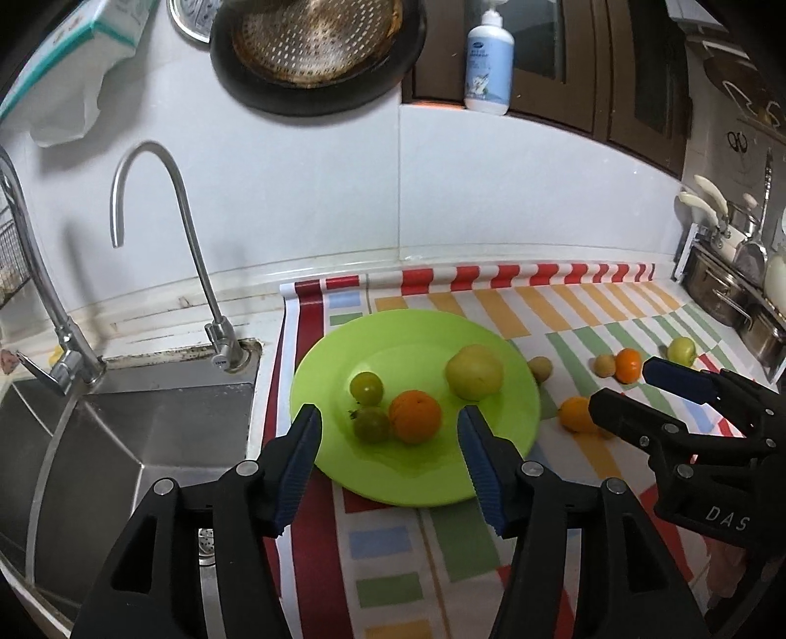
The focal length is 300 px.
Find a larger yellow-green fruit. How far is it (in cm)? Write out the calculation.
Pixel: (473, 371)
Endpoints: (448, 384), (500, 361)
Span in the image = sqrt((500 - 448)^2 + (384 - 361)^2) = 57 px
Real span ≈ 4.9 cm
Distance = focal length * real span / span in the image = 300 * 4.9 / 57 = 25.8 cm
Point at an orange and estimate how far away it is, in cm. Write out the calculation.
Pixel: (416, 413)
Endpoints: (407, 391), (424, 441)
Span in the image = sqrt((424 - 407)^2 + (441 - 391)^2) = 53 px
Real span ≈ 4.1 cm
Distance = focal length * real span / span in the image = 300 * 4.1 / 53 = 23.2 cm
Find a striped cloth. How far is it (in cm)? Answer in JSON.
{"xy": [361, 568], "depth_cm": 15.4}
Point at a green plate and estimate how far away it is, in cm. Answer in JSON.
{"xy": [407, 347], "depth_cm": 31.9}
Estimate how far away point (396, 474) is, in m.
0.20
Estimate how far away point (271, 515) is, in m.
0.06
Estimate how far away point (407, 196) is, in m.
0.34
